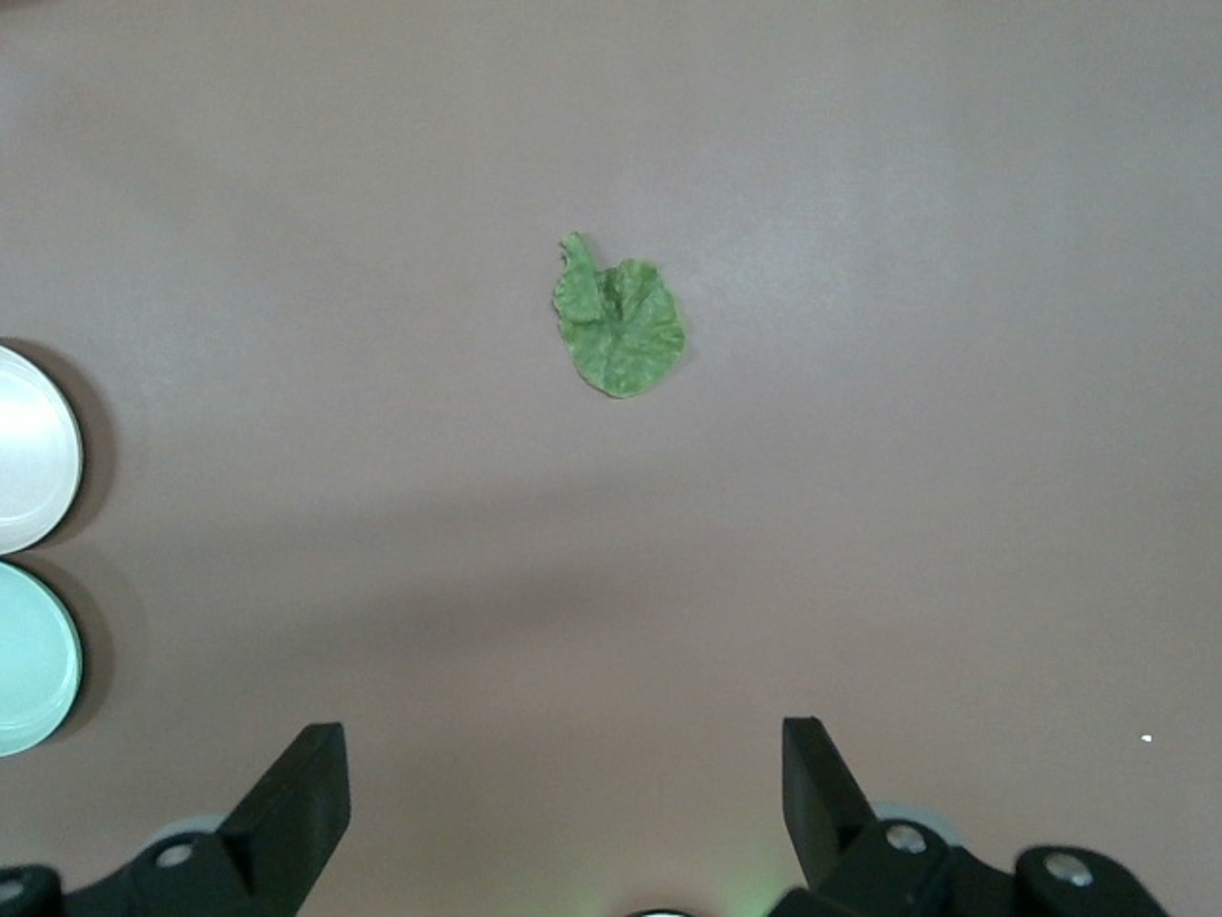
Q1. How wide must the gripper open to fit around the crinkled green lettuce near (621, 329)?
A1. 9.8 centimeters

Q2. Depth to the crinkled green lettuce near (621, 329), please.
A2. 64.5 centimeters

